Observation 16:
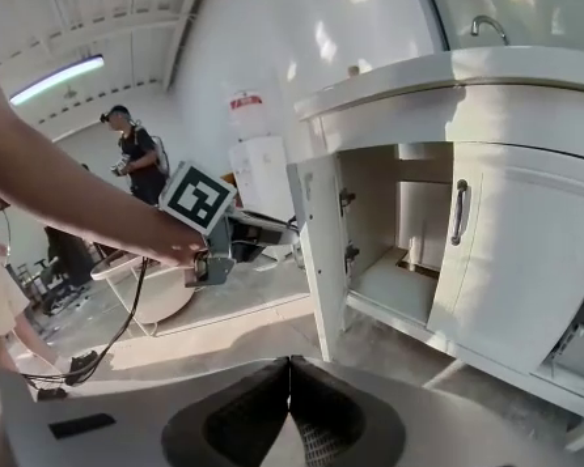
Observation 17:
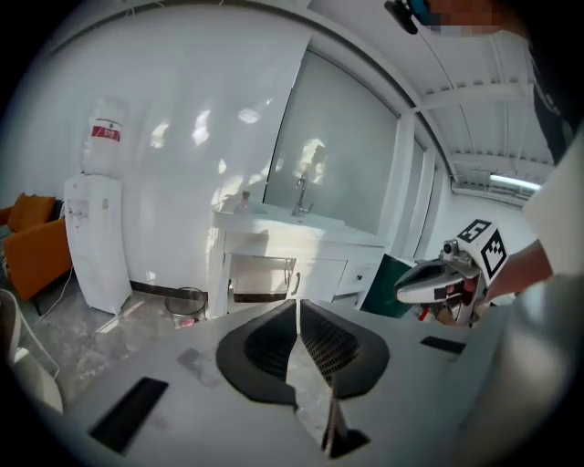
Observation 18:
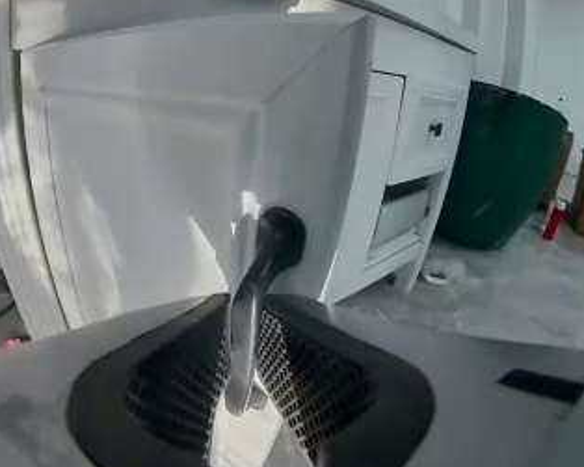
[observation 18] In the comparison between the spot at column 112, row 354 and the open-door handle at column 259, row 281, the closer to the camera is the spot at column 112, row 354.
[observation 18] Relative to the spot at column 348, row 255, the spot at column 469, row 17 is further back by 99 cm.
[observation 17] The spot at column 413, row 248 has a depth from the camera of 200 cm.
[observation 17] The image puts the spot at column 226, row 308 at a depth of 50 cm.
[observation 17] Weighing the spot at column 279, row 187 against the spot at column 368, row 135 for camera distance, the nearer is the spot at column 279, row 187.
